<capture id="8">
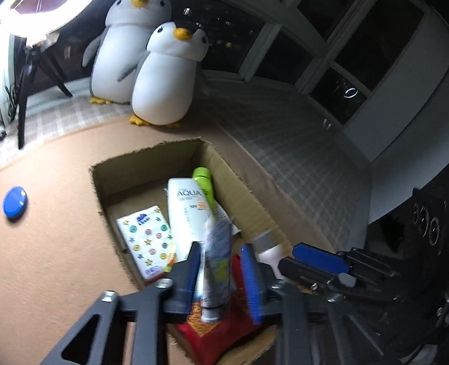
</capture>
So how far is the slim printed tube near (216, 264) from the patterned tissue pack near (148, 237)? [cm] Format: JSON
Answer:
{"estimate_cm": 10.1}
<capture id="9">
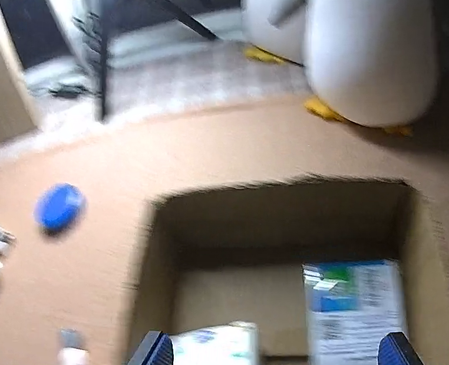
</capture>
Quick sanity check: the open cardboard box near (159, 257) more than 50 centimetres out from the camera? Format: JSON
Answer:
{"estimate": false}
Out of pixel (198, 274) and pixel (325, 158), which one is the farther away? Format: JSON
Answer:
{"estimate": "pixel (325, 158)"}
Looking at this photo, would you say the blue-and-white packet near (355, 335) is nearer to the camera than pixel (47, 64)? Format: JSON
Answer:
{"estimate": true}
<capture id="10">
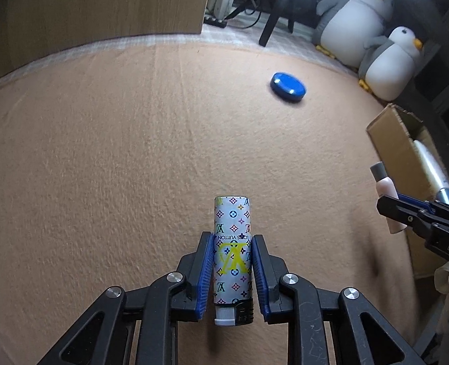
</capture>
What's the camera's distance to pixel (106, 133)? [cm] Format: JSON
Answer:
{"estimate_cm": 16.6}
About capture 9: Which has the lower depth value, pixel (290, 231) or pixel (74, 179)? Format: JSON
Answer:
{"estimate": "pixel (290, 231)"}
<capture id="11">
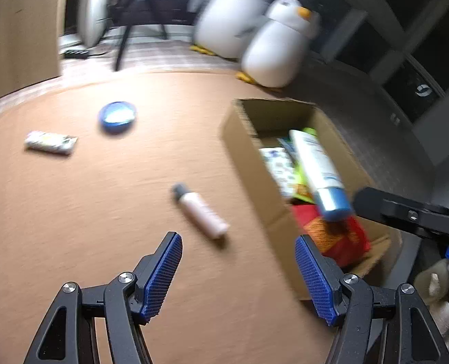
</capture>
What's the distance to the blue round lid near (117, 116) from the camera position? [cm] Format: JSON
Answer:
{"estimate_cm": 24.6}
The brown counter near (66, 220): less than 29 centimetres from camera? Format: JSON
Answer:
{"estimate": true}
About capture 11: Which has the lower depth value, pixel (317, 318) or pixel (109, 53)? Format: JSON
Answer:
{"estimate": "pixel (317, 318)"}
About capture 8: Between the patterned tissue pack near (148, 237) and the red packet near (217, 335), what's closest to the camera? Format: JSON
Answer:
{"estimate": "red packet"}
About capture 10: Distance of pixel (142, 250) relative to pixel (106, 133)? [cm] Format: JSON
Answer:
{"estimate_cm": 11.4}
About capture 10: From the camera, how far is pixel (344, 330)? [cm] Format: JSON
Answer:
{"estimate_cm": 5.1}
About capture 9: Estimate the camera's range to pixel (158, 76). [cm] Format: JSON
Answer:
{"estimate_cm": 46.6}
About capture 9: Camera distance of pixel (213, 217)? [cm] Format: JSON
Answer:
{"estimate_cm": 24.4}
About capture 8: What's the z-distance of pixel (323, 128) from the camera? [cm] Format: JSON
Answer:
{"estimate_cm": 90.5}
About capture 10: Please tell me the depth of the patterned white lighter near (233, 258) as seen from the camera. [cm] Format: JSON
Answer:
{"estimate_cm": 11.0}
